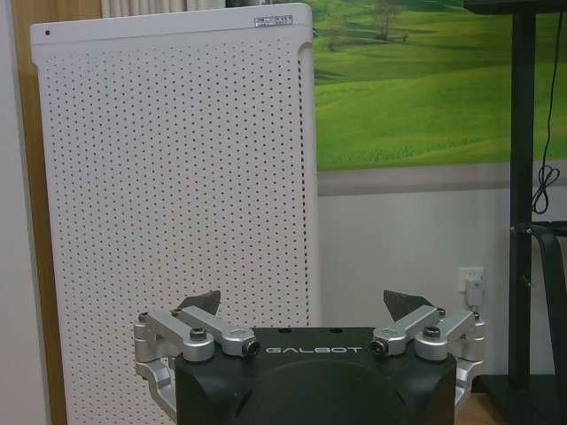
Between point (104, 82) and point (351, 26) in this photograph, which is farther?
point (351, 26)

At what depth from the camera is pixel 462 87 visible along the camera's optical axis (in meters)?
1.122

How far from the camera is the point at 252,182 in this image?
0.673 meters

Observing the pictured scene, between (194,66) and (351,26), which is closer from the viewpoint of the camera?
(194,66)

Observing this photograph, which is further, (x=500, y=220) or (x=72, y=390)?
(x=500, y=220)

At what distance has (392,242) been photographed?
1.188 meters

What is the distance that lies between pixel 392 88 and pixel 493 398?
1019 mm

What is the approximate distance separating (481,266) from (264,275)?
0.851 metres

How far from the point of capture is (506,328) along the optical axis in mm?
1173

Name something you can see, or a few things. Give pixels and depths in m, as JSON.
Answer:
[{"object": "perforated appliance", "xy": [178, 177], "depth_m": 0.685}, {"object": "wall socket", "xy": [471, 285], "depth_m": 1.147}, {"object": "mural", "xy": [407, 80], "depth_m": 1.137}]

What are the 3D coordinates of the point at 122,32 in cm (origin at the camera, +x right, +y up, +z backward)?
(-31.4, 36.2, -67.0)

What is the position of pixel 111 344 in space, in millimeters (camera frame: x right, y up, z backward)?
(-365, -267, -729)

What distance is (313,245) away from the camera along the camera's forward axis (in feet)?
2.244

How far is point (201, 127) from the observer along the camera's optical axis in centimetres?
67.2

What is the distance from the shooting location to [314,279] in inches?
27.32

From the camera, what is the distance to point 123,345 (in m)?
0.727

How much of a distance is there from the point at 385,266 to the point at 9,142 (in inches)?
43.24

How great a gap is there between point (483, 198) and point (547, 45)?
514 mm
